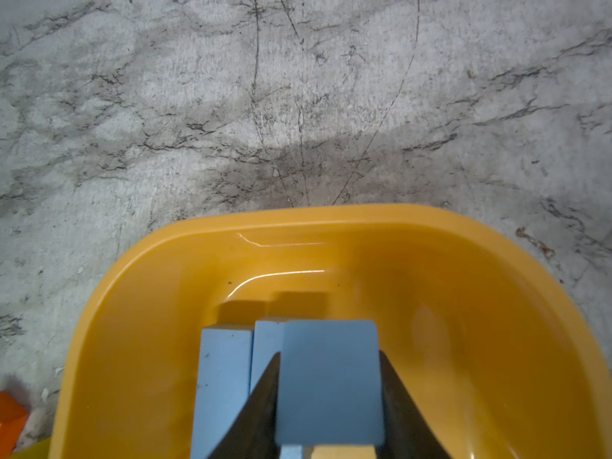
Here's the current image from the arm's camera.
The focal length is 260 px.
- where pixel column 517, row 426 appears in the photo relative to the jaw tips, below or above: below
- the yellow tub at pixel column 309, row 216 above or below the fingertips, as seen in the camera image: above
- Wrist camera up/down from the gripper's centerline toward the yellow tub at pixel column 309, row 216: up
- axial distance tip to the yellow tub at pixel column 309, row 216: 0.012m
